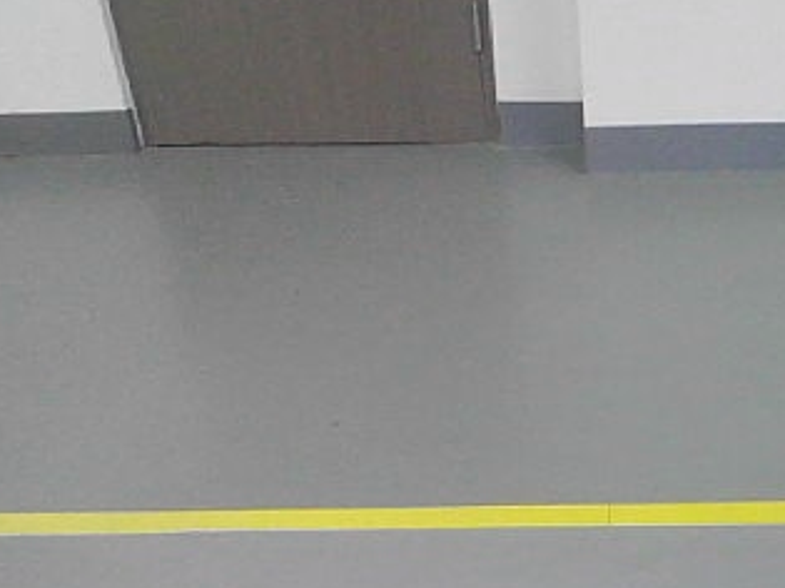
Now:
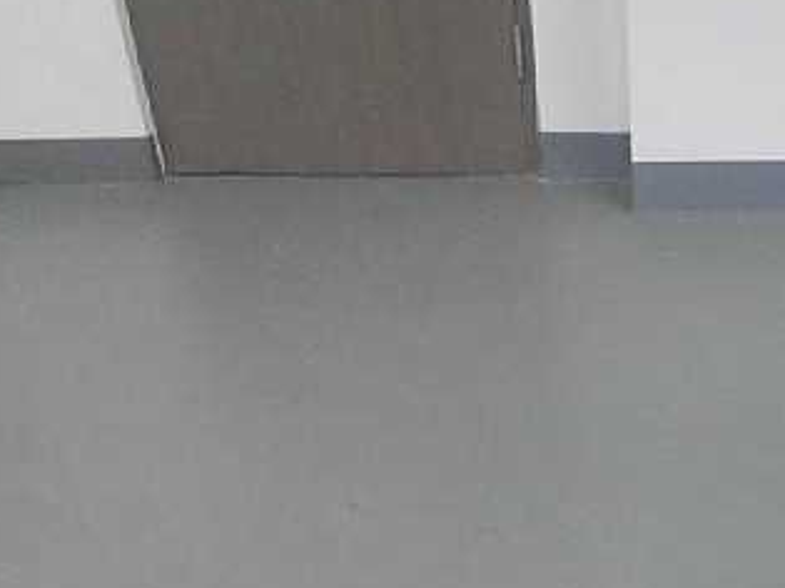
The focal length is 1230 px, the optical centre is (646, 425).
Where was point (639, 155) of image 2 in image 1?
[591, 121]
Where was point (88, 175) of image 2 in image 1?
[70, 148]
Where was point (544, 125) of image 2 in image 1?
[502, 96]
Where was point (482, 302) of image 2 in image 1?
[448, 253]
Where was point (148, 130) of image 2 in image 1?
[127, 106]
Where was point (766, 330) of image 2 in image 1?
[709, 272]
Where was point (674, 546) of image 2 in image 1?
[624, 449]
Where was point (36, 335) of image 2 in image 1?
[32, 287]
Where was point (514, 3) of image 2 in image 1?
out of view
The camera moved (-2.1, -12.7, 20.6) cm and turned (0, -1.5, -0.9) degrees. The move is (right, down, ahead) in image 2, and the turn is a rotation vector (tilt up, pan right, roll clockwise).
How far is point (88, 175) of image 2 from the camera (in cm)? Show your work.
Same point in image 1: (70, 148)
Lens distortion: small
Corrected for the turn = (70, 148) rotated by (0, 1.5, 0.9) degrees = (113, 143)
Disparity in y = 143 − 175 = -32 px
Pixels from centre = 143 − 425 = -282 px
Depth = (focal length × move down − pixels from centre × move ahead) ÷ disparity = (1230 × (-12.7) − (-282) × 20.6) ÷ (-32) = (-15621 − (-5809.2)) ÷ (-32) = -9811.8 ÷ (-32) = 306.6 cm
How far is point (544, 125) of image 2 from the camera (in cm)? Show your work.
Same point in image 1: (502, 96)
Lens distortion: small
Corrected for the turn = (502, 96) rotated by (0, 1.5, 0.9) degrees = (540, 95)
Disparity in y = 95 − 125 = -30 px
Pixels from centre = 95 − 425 = -330 px
Depth = (focal length × move down − pixels from centre × move ahead) ÷ disparity = (1230 × (-12.7) − (-330) × 20.6) ÷ (-30) = (-15621 − (-6798)) ÷ (-30) = -8823 ÷ (-30) = 294.1 cm
